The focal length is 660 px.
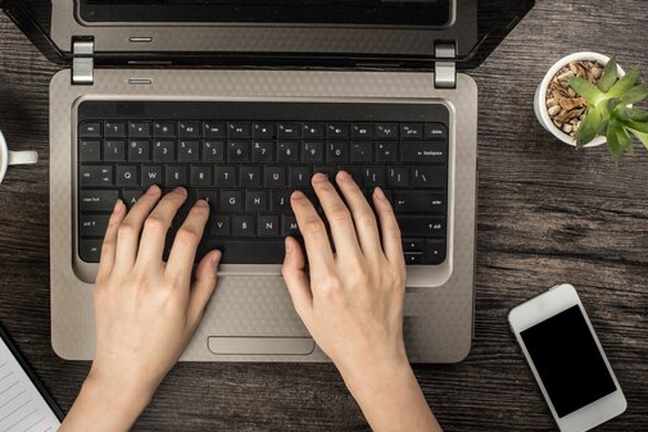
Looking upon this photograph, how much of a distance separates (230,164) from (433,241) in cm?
23

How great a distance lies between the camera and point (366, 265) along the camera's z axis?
0.69 meters

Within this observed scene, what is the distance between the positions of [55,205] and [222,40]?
251 mm

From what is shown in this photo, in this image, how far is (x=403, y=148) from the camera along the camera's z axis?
713mm

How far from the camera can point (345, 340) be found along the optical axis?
69 centimetres

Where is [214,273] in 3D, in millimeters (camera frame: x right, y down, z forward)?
(-116, 61, 689)

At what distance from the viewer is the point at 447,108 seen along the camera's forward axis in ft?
2.38

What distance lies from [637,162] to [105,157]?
59 centimetres

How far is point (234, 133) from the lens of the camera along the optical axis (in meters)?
0.70

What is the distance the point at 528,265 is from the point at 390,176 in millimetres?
195

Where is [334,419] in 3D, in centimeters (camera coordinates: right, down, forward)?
(1, 23, 74)

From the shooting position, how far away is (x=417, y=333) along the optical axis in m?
0.73

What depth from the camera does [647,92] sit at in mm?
653

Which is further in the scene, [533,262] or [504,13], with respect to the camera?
[533,262]

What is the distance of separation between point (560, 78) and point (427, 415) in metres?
0.38

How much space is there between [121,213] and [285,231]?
0.17 metres

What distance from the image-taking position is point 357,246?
0.69 meters

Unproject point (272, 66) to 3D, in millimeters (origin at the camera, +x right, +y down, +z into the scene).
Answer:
(-57, -167, 735)

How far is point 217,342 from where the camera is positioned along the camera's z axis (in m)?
0.71
